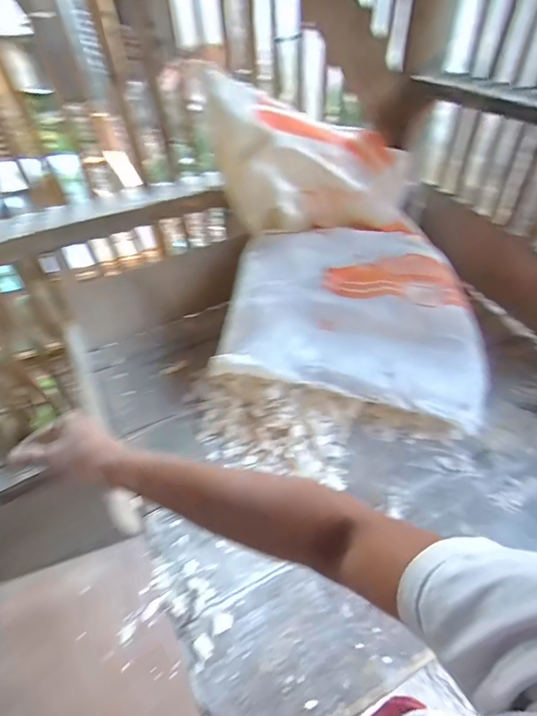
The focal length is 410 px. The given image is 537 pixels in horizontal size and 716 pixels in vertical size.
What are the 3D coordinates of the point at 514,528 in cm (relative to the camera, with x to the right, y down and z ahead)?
(35.3, 24.5, 59.1)

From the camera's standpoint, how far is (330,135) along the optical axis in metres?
0.855

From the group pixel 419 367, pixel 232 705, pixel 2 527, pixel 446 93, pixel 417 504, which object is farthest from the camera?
pixel 2 527

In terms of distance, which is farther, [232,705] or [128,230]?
[128,230]

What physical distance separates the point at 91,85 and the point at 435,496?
3.085ft

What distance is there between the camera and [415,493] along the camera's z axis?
640mm

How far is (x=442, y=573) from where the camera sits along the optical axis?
0.871ft

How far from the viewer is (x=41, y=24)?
2.330 ft

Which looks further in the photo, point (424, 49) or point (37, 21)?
point (424, 49)

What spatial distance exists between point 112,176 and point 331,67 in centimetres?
53.3

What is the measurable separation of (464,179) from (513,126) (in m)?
0.200

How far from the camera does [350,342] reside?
0.702m

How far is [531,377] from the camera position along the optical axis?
0.799 metres

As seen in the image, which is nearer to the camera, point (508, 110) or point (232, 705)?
point (232, 705)

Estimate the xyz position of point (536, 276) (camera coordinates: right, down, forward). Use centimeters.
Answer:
(56.3, -17.1, 86.6)

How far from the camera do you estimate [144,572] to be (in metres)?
0.572

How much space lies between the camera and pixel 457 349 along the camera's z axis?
0.704 meters

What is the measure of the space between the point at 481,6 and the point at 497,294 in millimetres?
594

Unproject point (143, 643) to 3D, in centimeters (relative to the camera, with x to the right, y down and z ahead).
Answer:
(-15.2, 34.8, 50.3)

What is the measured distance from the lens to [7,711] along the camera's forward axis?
0.420 m

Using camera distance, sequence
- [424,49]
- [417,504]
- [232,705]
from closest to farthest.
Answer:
[232,705] < [417,504] < [424,49]

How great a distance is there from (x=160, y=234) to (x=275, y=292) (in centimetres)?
39.8

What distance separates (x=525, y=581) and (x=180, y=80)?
2.916ft
